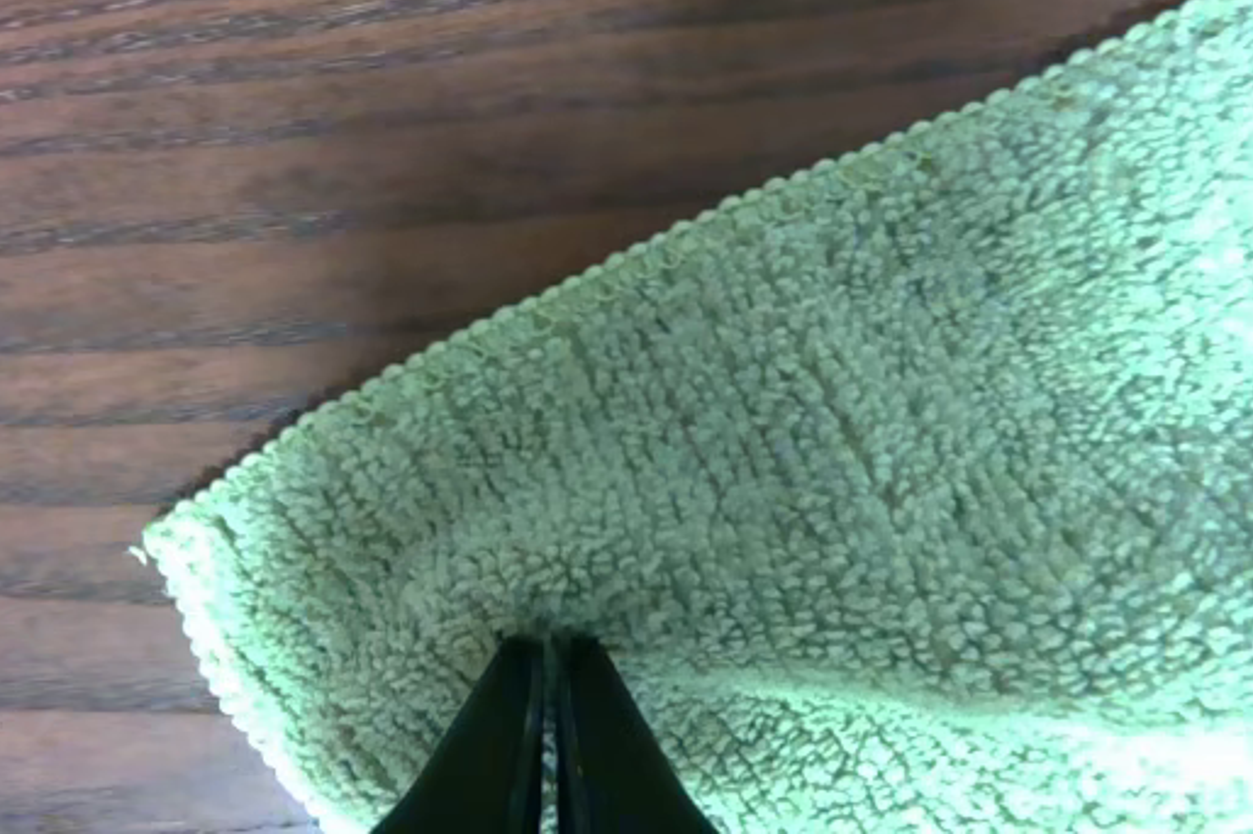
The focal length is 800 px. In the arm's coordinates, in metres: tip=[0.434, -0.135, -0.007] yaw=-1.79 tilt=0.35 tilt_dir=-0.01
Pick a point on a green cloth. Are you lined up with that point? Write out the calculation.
Green cloth: pixel (878, 454)
Going straight down, the gripper lands at: (537, 676)
Offset right in the image ~ 0.038 m
Offset up in the image ~ 0.028 m
Image right, in the arm's axes = (cos(yaw), sin(yaw)) = (cos(-1.79), sin(-1.79)) = (-0.217, -0.976)
Image up, in the arm's axes = (-sin(yaw), cos(yaw)) = (0.976, -0.217)
Move = offset right * image right + offset up * image up = 0.038 * (-0.217, -0.976) + 0.028 * (0.976, -0.217) = (0.019, -0.043) m
Goal = tip + move = (0.434, -0.135) + (0.019, -0.043) = (0.453, -0.178) m
Length of the move = sqrt(0.019**2 + (-0.043)**2) = 0.047 m
Lined up (within 0.02 m)? 0.047 >= 0.02, so no
